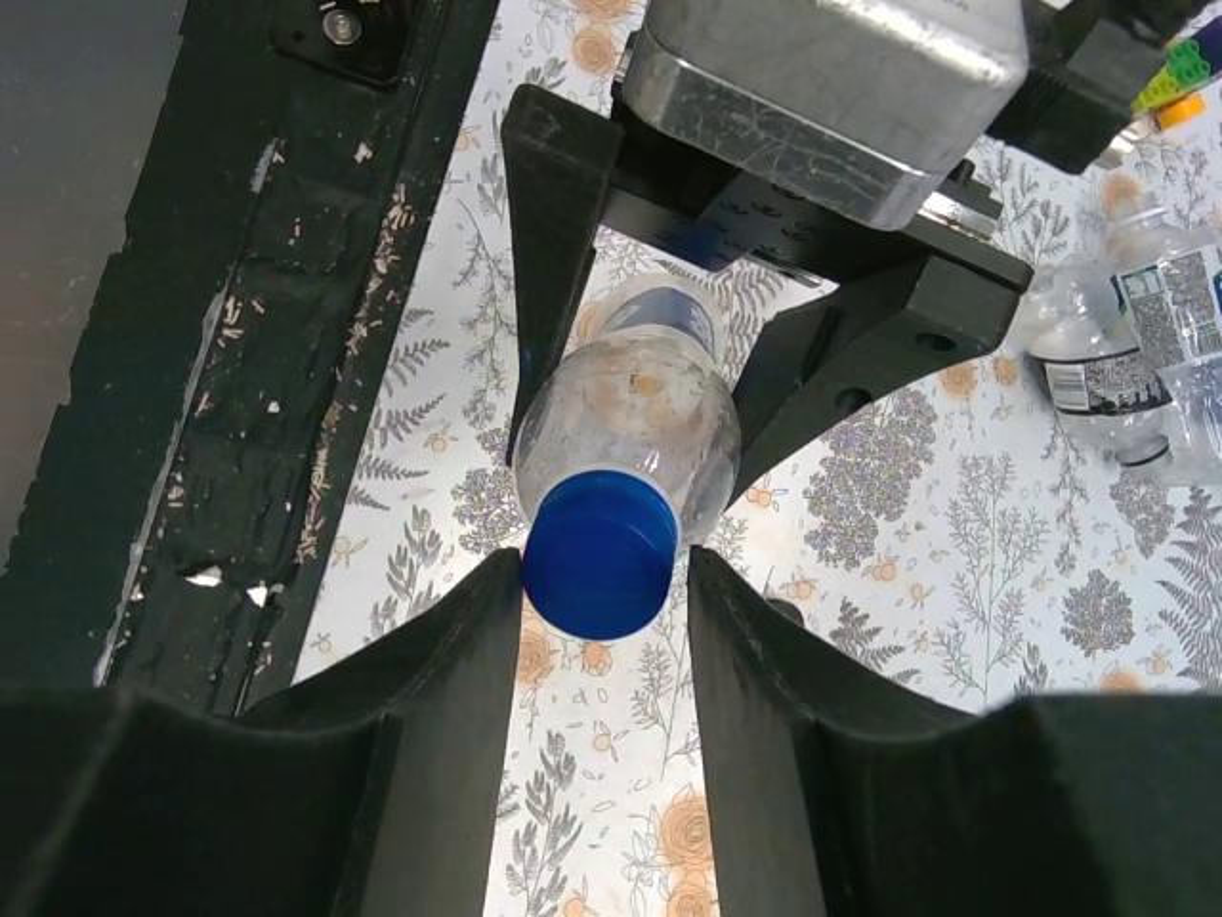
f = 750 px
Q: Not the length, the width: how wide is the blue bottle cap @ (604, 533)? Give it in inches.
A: 1.1 inches
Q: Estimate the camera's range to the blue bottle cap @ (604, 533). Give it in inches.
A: 5.5 inches
